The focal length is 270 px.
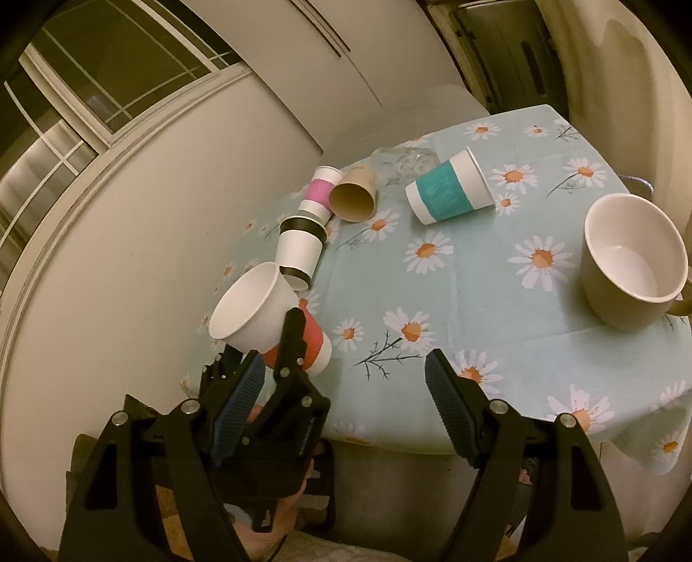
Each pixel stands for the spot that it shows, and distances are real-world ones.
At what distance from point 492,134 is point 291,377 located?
44.6cm

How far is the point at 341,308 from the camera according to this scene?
12.64 inches

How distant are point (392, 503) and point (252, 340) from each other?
0.581 m

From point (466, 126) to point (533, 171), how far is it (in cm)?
19.5

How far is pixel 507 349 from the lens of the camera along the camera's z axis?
0.184 metres

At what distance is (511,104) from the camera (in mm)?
684

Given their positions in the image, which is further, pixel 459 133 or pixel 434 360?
pixel 459 133

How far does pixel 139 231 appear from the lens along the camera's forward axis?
26.55 inches

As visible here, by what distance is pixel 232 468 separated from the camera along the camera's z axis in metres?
0.121

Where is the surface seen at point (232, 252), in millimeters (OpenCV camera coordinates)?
(-295, -92, 659)

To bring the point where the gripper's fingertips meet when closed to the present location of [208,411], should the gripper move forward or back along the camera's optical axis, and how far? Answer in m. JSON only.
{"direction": "back", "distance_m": 0.059}

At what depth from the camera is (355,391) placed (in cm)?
24.7

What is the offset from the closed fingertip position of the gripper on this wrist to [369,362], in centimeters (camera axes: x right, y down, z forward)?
(2.5, 3.8, 12.8)

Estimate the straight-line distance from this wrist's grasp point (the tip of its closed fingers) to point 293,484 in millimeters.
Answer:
96

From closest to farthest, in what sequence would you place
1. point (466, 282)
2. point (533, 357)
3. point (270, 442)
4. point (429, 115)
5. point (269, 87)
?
point (270, 442), point (533, 357), point (466, 282), point (429, 115), point (269, 87)

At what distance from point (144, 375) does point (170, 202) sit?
1.976 ft

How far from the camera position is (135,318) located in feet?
2.082

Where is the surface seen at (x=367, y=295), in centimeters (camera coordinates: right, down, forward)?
(2.8, 1.0, 30.8)

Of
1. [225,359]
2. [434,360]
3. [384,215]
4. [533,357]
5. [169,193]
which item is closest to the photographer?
[434,360]

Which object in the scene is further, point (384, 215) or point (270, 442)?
point (384, 215)

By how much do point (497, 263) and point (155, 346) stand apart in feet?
2.934

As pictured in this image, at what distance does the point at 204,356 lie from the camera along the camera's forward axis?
1.512 feet

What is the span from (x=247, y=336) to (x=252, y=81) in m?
1.653

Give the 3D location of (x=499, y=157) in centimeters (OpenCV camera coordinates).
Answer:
(22.2, -18.4, 29.8)

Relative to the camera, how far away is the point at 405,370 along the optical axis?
9.06 inches

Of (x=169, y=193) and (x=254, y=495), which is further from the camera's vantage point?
(x=169, y=193)

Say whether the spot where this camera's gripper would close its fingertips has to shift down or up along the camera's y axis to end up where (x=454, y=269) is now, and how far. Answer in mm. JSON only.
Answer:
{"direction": "up", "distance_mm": 54}
